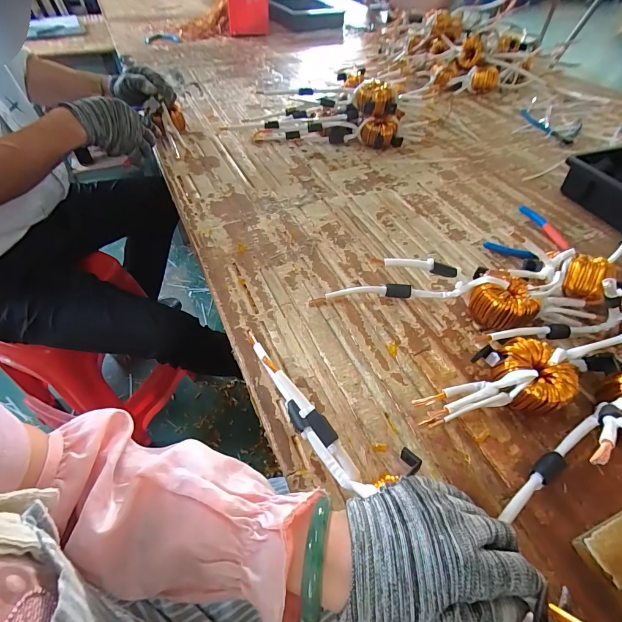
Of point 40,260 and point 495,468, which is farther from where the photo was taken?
point 40,260

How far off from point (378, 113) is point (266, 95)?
0.341 metres

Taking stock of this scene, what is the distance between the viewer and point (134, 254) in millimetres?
961

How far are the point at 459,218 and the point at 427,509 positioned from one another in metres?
0.497

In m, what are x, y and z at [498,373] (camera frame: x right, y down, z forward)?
(0.188, 0.063, 0.355)

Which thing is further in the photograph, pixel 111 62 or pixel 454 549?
pixel 111 62

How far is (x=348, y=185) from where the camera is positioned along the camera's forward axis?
651 millimetres

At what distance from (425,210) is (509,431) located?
0.384m

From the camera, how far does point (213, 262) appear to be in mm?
508

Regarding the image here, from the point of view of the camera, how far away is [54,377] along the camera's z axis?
76.1cm

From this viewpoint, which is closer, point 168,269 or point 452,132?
point 452,132

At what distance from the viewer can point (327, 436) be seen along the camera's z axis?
293 millimetres

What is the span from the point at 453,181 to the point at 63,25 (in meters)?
2.176

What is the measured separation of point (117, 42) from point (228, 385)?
4.644ft

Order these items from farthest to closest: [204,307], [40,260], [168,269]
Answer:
1. [168,269]
2. [204,307]
3. [40,260]

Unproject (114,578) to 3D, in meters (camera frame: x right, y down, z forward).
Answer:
(-0.133, 0.180, 0.238)

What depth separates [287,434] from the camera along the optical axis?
1.130 feet

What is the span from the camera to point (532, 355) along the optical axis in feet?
1.171

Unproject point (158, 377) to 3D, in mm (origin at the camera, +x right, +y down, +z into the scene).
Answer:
(-442, 192, 1023)

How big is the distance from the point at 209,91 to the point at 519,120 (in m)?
0.796

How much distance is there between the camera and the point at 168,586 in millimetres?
255

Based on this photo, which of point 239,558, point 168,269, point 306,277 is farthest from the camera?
point 168,269

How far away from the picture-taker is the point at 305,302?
0.459 meters
